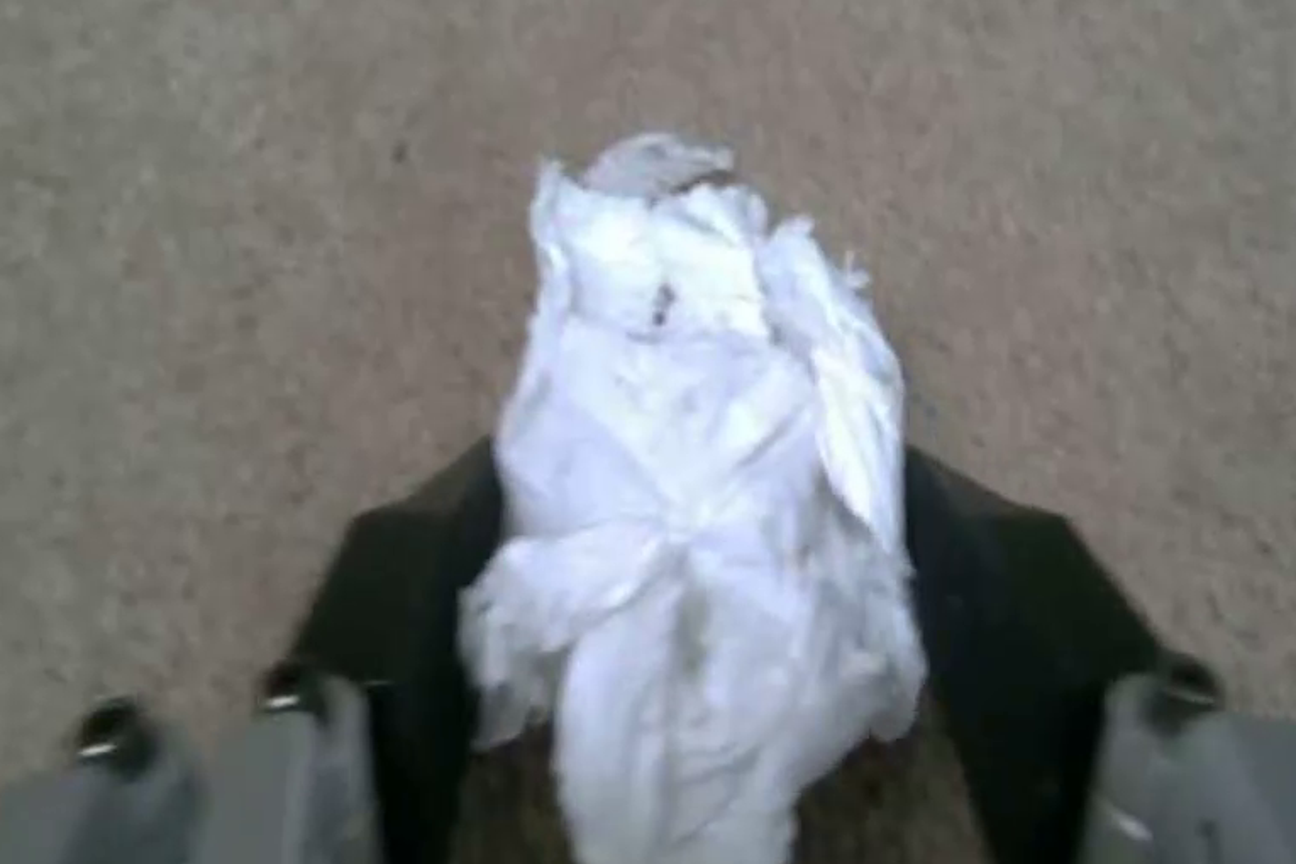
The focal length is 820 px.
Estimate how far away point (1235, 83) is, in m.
0.182
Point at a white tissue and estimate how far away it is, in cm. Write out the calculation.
Pixel: (690, 595)
Edges: (508, 538), (910, 608)
Size in pixels = sqrt((910 - 508)^2 + (608 - 538)^2) = 408 px
Real size: about 5.6 cm
Distance from the camera = focal length * real size / size in pixels = 820 * 5.6 / 408 = 11.3 cm
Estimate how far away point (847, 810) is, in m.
0.120
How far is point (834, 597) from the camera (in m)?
0.106
